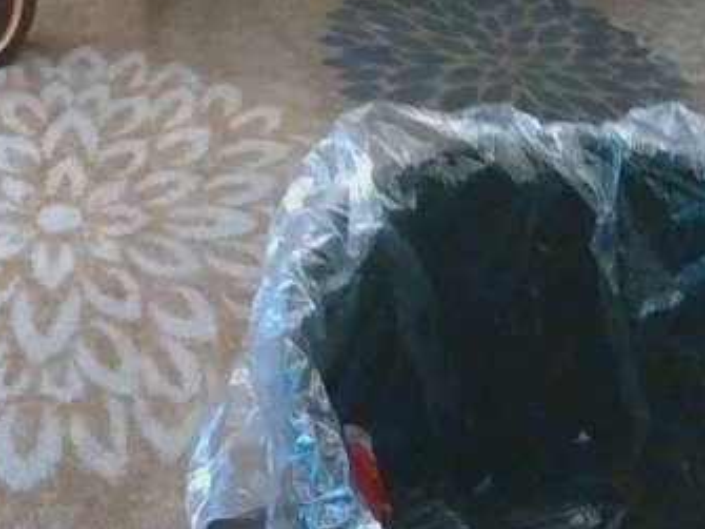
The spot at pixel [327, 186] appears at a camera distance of 26 cm.
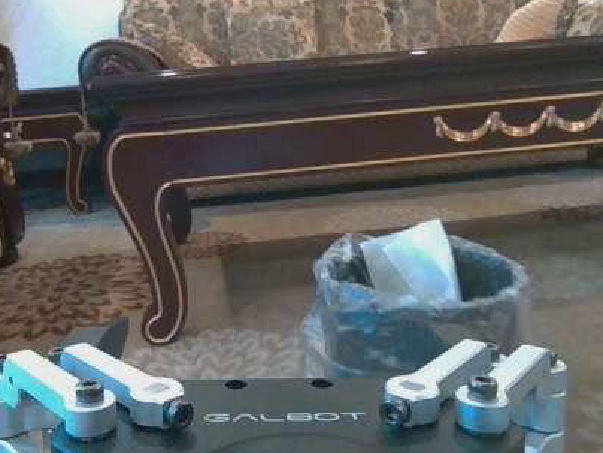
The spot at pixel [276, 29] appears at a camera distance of 259 cm.
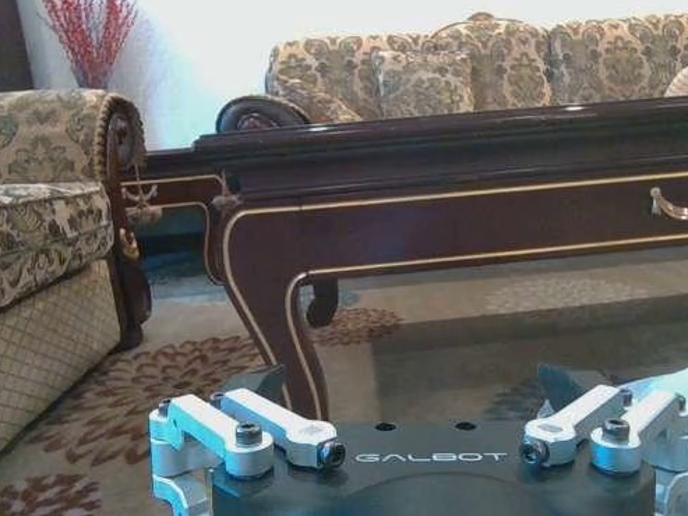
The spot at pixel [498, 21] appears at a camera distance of 248 cm.
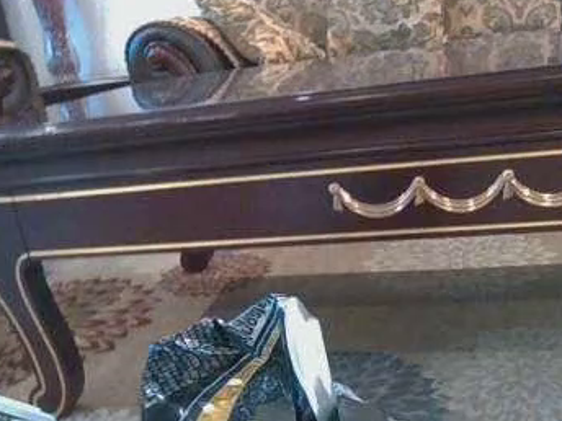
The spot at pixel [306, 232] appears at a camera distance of 90 cm.
